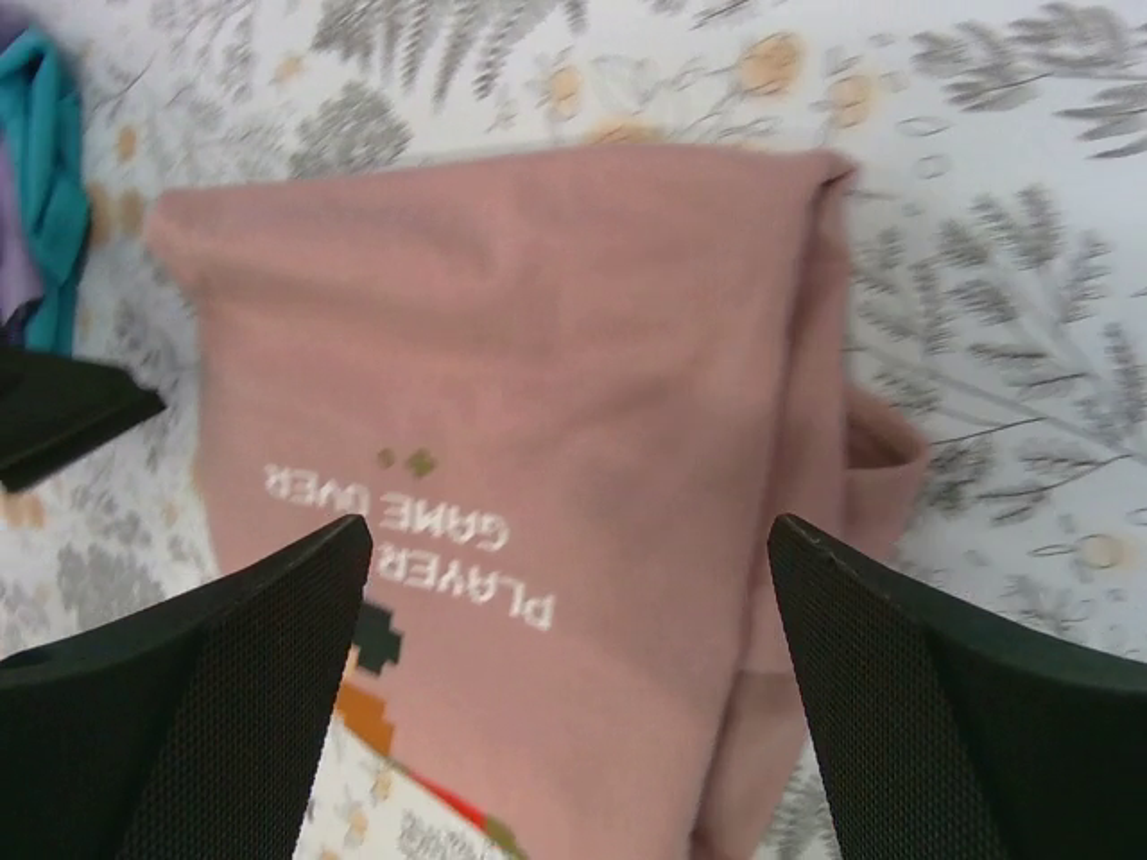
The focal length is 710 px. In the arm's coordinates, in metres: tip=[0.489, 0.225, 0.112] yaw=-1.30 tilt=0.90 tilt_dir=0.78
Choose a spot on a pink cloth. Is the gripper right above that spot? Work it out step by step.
Pink cloth: at (586, 339)
Going straight down, the gripper lands at: (691, 481)
Offset right in the picture: about -0.035 m
Offset up in the picture: about 0.041 m
Picture right, in the arm's axes = (cos(yaw), sin(yaw)) = (cos(-1.30), sin(-1.30)) = (0.267, -0.964)
Picture up, in the arm's axes = (-sin(yaw), cos(yaw)) = (0.964, 0.267)
Move = offset right * picture right + offset up * picture up = -0.035 * (0.267, -0.964) + 0.041 * (0.964, 0.267) = (0.030, 0.045) m
New position = tip + move = (0.489, 0.225) + (0.030, 0.045) = (0.519, 0.270) m
Distance to move = sqrt(0.030^2 + 0.045^2) = 0.054 m
Lined up (within 0.02 m)? 0.054 >= 0.02, so no
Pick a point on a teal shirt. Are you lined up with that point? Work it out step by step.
Teal shirt: at (42, 117)
Going straight down, the gripper lands at: (691, 481)
Offset right in the picture: about -0.400 m
Offset up in the picture: about 0.174 m
Picture right, in the arm's axes = (cos(yaw), sin(yaw)) = (cos(-1.30), sin(-1.30)) = (0.267, -0.964)
Picture up, in the arm's axes = (-sin(yaw), cos(yaw)) = (0.964, 0.267)
Move = offset right * picture right + offset up * picture up = -0.400 * (0.267, -0.964) + 0.174 * (0.964, 0.267) = (0.061, 0.432) m
New position = tip + move = (0.489, 0.225) + (0.061, 0.432) = (0.550, 0.657) m
Distance to move = sqrt(0.061^2 + 0.432^2) = 0.436 m
Lined up (within 0.02 m)? 0.436 >= 0.02, so no
